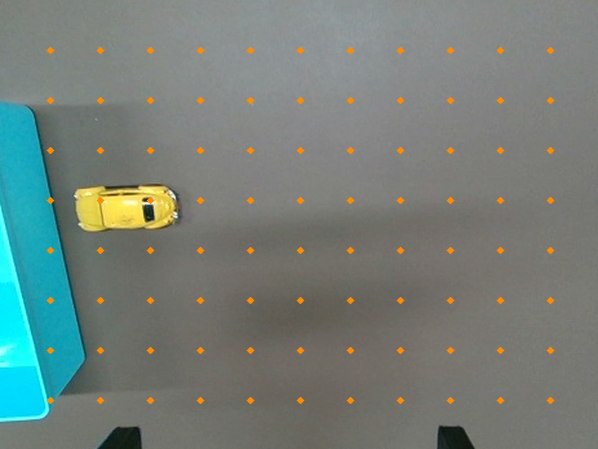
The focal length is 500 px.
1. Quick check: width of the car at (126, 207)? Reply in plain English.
4.5 centimetres wide.
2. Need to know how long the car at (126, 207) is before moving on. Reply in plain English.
Roughly 11.1 centimetres.
